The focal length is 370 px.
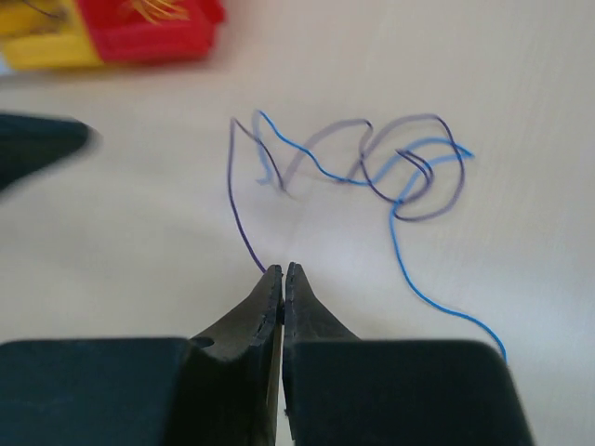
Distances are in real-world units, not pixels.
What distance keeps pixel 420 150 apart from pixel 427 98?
0.045 meters

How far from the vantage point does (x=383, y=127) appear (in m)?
0.295

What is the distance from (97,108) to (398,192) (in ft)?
1.039

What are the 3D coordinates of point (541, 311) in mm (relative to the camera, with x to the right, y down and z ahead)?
(160, 57, 240)

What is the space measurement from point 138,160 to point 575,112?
364 millimetres

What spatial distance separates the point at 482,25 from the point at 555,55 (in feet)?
0.196

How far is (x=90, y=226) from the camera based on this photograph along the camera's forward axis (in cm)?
34.7

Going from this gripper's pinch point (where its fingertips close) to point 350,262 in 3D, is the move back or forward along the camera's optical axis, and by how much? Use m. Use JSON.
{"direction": "forward", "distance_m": 0.129}

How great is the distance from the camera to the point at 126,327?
12.32 inches

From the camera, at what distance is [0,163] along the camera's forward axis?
0.368ft

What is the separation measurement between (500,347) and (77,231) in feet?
1.213

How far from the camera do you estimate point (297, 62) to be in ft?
1.080

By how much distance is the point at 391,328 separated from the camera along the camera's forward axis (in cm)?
26.0

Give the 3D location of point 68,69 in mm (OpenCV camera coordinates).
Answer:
(-255, -173, 402)

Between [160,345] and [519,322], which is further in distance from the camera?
[519,322]

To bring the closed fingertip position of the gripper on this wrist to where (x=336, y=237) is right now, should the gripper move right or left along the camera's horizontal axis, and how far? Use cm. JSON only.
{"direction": "right", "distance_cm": 3.4}

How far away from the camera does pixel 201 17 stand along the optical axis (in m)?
0.318

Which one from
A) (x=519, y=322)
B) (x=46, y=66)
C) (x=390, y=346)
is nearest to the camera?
(x=390, y=346)

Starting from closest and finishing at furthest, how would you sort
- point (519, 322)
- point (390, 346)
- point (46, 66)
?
point (390, 346) < point (519, 322) < point (46, 66)

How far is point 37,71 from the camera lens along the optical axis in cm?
41.5

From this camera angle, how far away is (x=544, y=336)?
0.236 metres

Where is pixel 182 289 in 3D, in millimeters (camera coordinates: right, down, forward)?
(-98, 53, 308)

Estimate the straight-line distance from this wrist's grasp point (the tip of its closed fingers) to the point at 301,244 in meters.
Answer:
0.142

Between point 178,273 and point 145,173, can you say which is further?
point 145,173

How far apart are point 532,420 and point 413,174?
0.591 feet

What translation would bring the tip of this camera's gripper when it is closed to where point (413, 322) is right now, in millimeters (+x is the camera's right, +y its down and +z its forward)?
(86, 49, 109)
